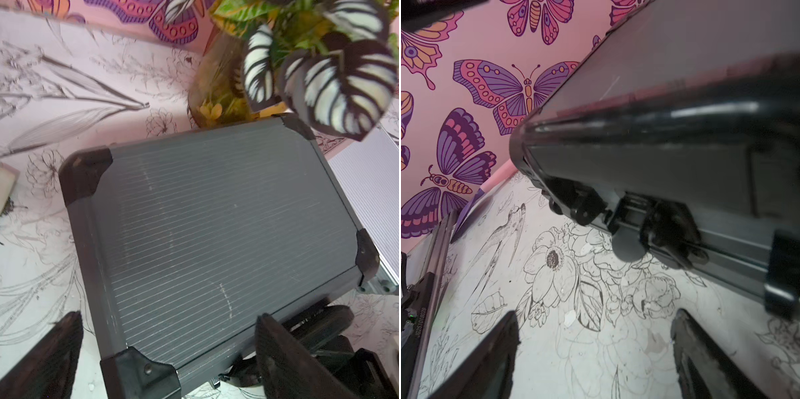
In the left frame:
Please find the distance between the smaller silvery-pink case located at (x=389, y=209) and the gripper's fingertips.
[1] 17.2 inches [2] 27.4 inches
[1]
